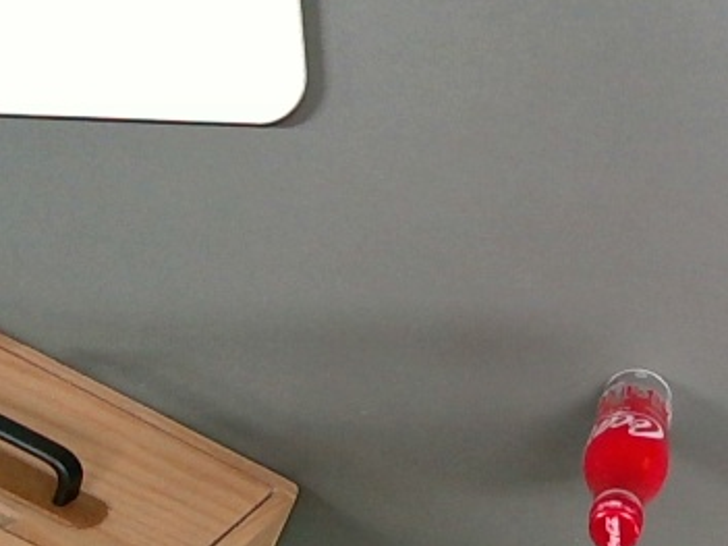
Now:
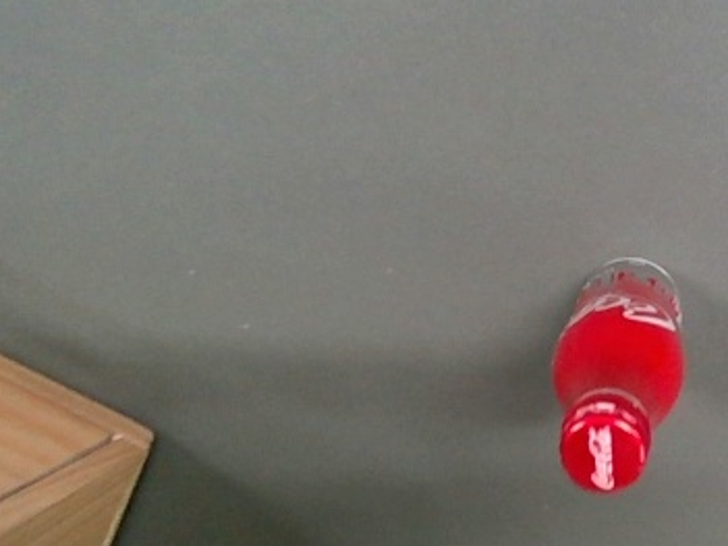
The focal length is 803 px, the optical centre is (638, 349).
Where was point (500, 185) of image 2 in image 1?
[545, 319]
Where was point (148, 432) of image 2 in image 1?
[294, 485]
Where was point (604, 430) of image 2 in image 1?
[614, 518]
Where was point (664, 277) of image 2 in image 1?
[660, 384]
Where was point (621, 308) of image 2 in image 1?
[627, 426]
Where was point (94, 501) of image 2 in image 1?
[265, 536]
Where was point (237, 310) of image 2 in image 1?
[359, 402]
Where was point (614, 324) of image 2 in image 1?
[622, 440]
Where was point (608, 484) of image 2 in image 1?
out of view
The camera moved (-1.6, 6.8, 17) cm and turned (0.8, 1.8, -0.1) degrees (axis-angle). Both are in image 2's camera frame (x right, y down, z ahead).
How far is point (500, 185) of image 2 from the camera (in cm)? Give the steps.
In image 1: (545, 319)
Lens distortion: small
With the camera's turn undone = (545, 319) rotated by (-0.8, -1.8, 0.1) degrees = (519, 330)
Shift in y = 330 - 185 = 145 px
Pixels from centre = 330 - 349 = -19 px
Depth = (focal length * move down - pixels from centre * move ahead) / shift = (803 * 6.8 - (-19) * 17) / 145 = (5460.4 - (-323)) / 145 = 5783.4 / 145 = 39.9 cm
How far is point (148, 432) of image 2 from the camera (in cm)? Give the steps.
In image 1: (294, 485)
Lens distortion: small
With the camera's turn undone = (294, 485) rotated by (-0.8, -1.8, 0.1) degrees = (263, 498)
Shift in x = 263 - 148 = 115 px
Pixels from centre = 263 - 638 = -375 px
Depth = (focal length * move right - pixels from centre * move ahead) / shift = (803 * (-1.6) - (-375) * 17) / 115 = (-1284.8 - (-6375)) / 115 = 5090.2 / 115 = 44.3 cm
